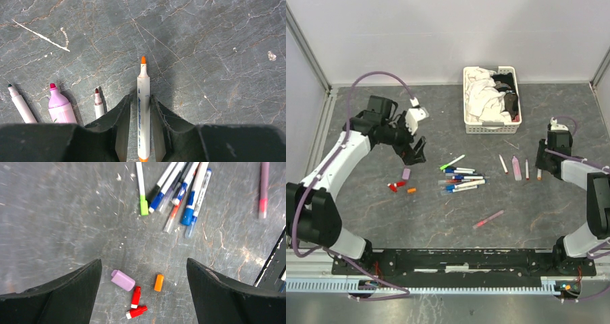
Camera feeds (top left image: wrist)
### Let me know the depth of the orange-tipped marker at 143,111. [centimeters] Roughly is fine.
14

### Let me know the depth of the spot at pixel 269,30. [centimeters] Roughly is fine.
13

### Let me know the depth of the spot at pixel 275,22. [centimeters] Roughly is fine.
13

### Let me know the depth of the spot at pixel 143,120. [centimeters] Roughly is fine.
15

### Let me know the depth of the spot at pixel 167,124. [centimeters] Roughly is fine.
8

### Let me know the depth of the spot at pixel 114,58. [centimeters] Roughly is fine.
15

